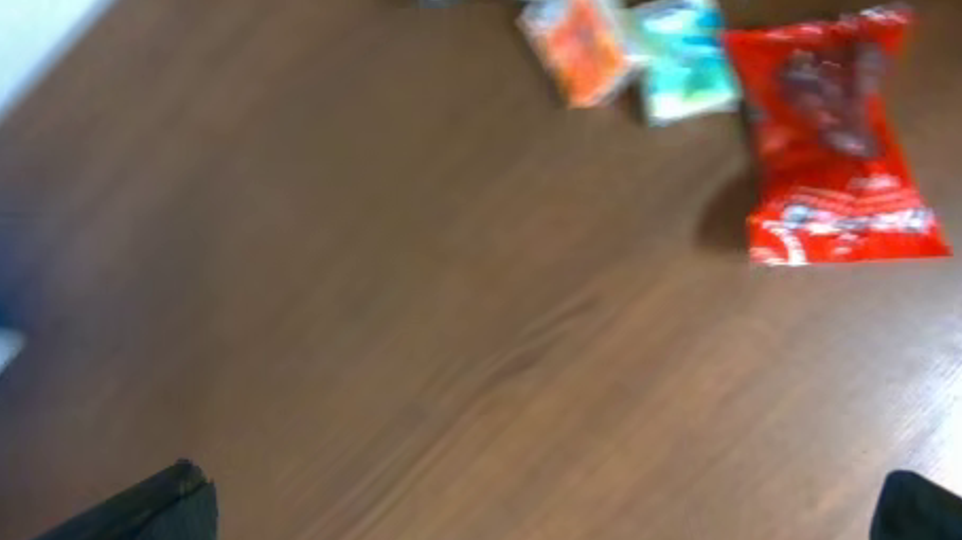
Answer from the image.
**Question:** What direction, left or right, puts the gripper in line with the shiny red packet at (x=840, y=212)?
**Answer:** right

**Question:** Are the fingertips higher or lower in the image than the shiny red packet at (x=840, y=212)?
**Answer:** lower

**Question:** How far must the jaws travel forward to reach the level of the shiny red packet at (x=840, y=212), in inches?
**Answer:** 12.3 inches

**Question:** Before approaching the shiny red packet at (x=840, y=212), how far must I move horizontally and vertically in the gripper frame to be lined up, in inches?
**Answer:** right: 7.0 inches, down: 3.1 inches

